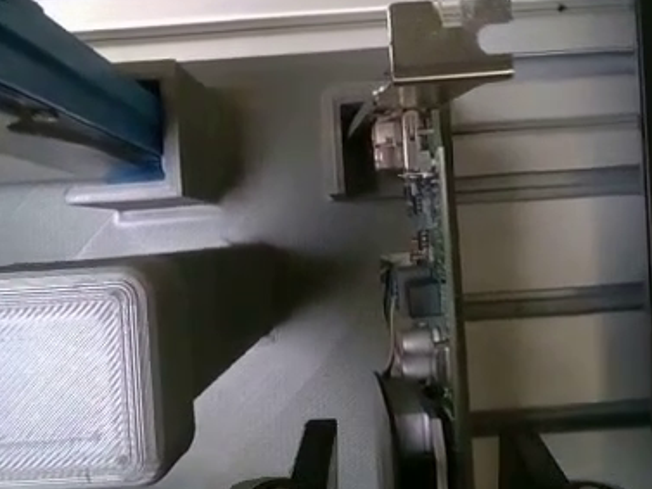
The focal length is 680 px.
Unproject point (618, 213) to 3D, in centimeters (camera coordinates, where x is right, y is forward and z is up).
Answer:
(9.8, 22.1, 1.0)

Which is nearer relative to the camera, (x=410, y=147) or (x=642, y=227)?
(x=410, y=147)

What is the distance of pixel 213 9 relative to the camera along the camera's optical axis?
0.233 meters

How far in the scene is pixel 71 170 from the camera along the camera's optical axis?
0.633 ft

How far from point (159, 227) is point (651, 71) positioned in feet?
0.534

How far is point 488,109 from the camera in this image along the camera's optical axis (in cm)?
22.5

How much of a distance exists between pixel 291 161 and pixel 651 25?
0.120 metres

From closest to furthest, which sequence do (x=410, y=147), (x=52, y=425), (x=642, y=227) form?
(x=52, y=425) → (x=410, y=147) → (x=642, y=227)

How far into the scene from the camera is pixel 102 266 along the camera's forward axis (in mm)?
87

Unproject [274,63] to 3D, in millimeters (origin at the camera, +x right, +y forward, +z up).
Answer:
(-17, 224, 60)

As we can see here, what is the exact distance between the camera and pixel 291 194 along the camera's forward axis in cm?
22.2

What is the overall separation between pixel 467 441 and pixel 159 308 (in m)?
0.096

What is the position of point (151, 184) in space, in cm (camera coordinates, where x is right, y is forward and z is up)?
(-4.7, 18.8, 1.7)

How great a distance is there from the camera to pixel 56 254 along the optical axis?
228mm

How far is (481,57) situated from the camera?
0.101 m

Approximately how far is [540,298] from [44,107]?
0.162m

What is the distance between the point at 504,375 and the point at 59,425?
0.169m

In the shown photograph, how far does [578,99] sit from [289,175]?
0.099 m

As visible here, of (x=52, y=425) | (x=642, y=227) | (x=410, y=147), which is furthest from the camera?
(x=642, y=227)

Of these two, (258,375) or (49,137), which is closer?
(49,137)

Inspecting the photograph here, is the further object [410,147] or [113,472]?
[410,147]

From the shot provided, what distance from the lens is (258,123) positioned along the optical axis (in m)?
0.223

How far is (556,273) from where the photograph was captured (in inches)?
8.79
